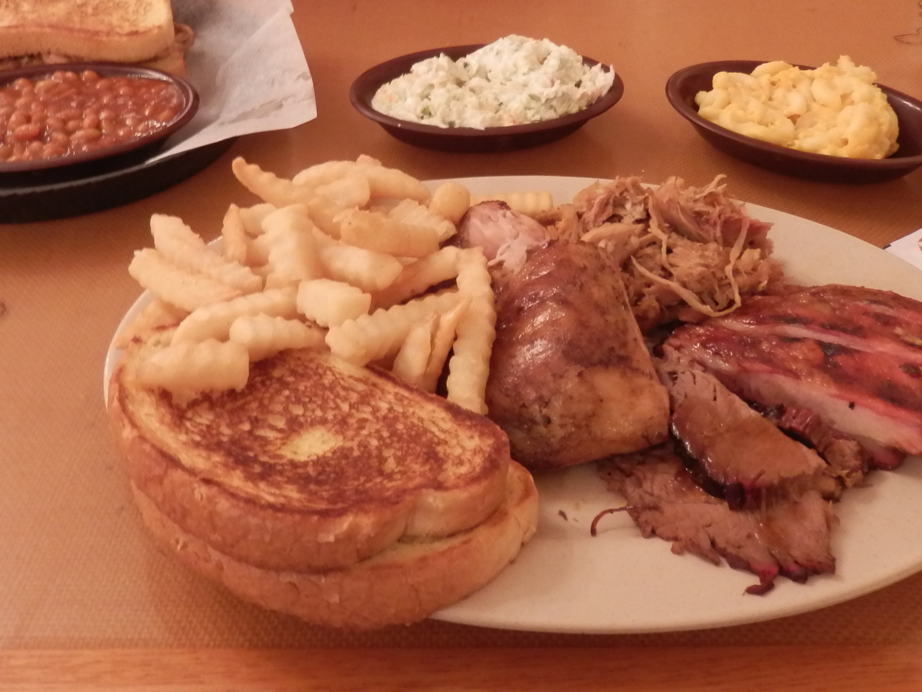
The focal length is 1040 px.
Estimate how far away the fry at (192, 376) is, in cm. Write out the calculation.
Endpoints: (134, 377), (250, 362)
Real size ~ 4.1 cm
Size in pixels = sqrt((250 - 134)**2 + (377 - 362)**2) = 117 px
Depth = focal length * real size / size in pixels = 1040 * 4.1 / 117 = 36.4 cm
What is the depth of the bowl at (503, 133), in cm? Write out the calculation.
Endpoints: (349, 97), (621, 97)
Real size ~ 15.8 cm
Size in pixels = 621 - 349 = 272 px
Depth = focal length * real size / size in pixels = 1040 * 15.8 / 272 = 60.4 cm
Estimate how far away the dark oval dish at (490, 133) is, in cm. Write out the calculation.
Endpoints: (349, 97), (620, 97)
Real size ~ 15.8 cm
Size in pixels = 620 - 349 = 271 px
Depth = focal length * real size / size in pixels = 1040 * 15.8 / 271 = 60.6 cm
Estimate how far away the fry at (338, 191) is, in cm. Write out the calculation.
Endpoints: (314, 192), (369, 184)
Real size ~ 2.6 cm
Size in pixels = sqrt((369 - 314)**2 + (192 - 184)**2) = 56 px
Depth = focal length * real size / size in pixels = 1040 * 2.6 / 56 = 48.3 cm
